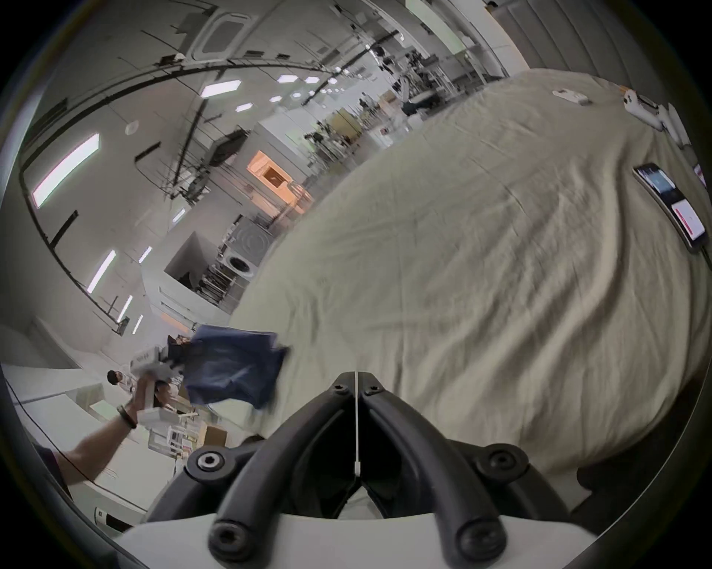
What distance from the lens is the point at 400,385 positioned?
8.27 inches

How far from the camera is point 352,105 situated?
16.378 feet

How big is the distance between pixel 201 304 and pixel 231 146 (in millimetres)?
5128

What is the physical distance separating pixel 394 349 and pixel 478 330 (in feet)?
0.335

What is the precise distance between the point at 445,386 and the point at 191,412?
4.097 m

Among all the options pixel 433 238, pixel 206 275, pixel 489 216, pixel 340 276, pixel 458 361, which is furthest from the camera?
pixel 206 275

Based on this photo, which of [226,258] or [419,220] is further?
[226,258]

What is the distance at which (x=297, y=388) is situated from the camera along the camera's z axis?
0.323 meters

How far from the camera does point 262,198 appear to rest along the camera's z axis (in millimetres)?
6816

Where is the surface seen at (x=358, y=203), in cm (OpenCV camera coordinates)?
(0.7, -25.7, 63.1)

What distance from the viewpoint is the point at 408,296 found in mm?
281

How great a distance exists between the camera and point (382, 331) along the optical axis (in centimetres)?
27.5

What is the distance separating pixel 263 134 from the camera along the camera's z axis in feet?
17.322

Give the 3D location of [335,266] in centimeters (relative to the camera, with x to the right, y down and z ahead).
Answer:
(-4.8, -4.3, 48.1)

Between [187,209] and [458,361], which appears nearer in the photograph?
[458,361]

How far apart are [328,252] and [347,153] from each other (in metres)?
5.621

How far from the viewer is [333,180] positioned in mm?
4107

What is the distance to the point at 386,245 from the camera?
0.388m

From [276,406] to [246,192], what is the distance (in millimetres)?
8011

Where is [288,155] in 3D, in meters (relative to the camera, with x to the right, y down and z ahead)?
(-2.207, -4.239, 5.838)

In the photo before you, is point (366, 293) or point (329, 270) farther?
point (329, 270)

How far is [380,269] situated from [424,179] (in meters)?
0.257

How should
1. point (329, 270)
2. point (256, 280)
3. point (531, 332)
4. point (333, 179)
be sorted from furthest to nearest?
point (333, 179), point (256, 280), point (329, 270), point (531, 332)
